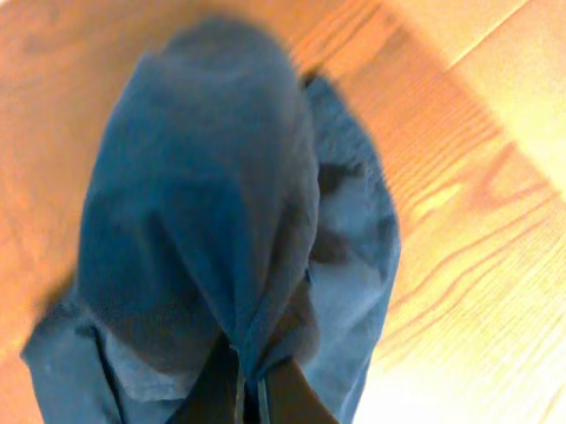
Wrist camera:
How much distance separates the camera from the surface at (541, 78)? Use m. Round it. Tell me briefly.
Answer: About 0.53 m from the camera.
What distance separates the surface at (349, 148) from the surface at (495, 121)? Use m. Round it. Tell me briefly.
Answer: I get 0.20 m.
Find the depth of the surface at (390, 163). Use m. Round it. Tell me briefly.
Answer: It's roughly 0.47 m from the lens.
